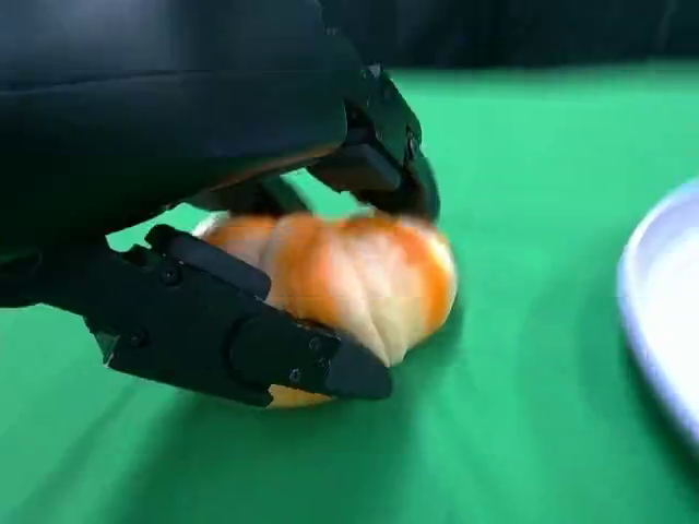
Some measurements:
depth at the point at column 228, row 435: 135 millimetres
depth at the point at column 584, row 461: 111 millimetres
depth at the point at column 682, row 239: 166 millimetres
